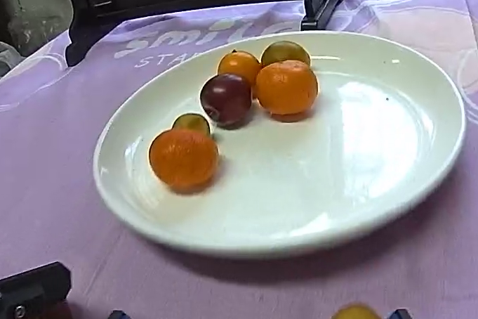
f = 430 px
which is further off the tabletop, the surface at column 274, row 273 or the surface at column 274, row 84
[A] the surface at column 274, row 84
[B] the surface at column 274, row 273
A
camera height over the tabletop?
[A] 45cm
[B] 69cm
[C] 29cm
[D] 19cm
D
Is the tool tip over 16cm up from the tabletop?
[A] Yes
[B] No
B
